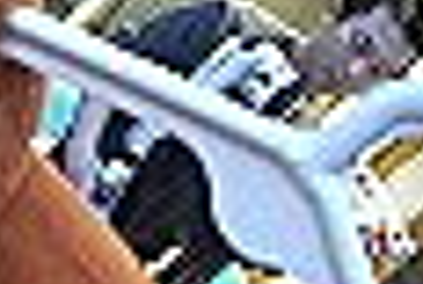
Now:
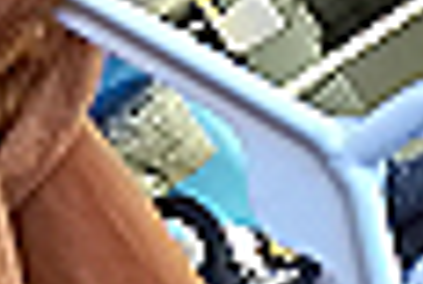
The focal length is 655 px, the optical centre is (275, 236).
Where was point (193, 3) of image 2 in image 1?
out of view
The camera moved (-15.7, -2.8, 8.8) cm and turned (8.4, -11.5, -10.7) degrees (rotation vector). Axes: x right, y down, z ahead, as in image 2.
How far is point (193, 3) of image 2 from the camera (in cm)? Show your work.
Same point in image 1: out of view, so can't triangulate
Depth by eye ~ 372.7 cm
